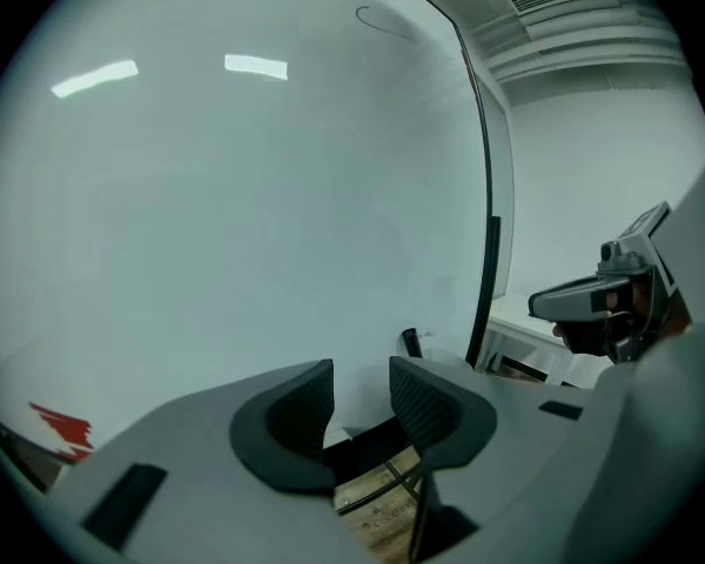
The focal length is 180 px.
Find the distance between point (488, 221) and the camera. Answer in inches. approx. 10.3 inches
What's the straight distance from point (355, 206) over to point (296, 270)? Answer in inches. approx. 2.7 inches
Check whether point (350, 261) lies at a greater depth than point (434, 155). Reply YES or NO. NO
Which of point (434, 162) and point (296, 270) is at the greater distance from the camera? point (434, 162)
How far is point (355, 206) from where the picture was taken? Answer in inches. approx. 5.4 inches
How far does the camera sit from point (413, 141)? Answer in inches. approx. 6.0 inches
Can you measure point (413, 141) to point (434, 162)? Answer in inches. approx. 1.5 inches
